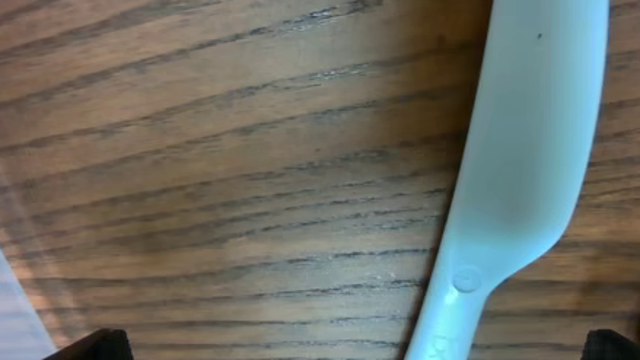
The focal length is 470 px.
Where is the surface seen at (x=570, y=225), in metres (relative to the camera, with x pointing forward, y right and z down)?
(0.093, 0.051, 0.009)

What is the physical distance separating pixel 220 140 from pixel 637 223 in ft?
0.282

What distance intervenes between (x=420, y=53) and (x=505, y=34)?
15mm

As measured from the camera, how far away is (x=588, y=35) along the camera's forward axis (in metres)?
0.077

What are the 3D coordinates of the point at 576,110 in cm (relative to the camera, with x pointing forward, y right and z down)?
(8.2, 4.6, -1.3)

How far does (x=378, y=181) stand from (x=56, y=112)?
0.226 ft

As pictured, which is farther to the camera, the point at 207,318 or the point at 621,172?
the point at 207,318

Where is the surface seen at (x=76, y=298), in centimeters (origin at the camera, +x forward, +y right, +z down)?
(12.2, -6.1, 3.0)

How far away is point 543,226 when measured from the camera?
0.301 feet

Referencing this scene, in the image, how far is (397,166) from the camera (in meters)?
0.094

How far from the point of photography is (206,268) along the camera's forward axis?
0.112 m

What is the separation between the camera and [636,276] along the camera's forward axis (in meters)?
0.095

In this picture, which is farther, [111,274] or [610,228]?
[111,274]

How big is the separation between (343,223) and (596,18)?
6.1 centimetres

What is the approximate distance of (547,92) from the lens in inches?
3.21

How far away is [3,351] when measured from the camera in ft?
0.441

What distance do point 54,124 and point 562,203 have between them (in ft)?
0.346

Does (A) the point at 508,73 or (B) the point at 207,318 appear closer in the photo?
(A) the point at 508,73

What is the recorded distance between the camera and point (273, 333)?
0.117m

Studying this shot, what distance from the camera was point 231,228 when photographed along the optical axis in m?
0.107

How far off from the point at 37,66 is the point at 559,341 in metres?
0.127
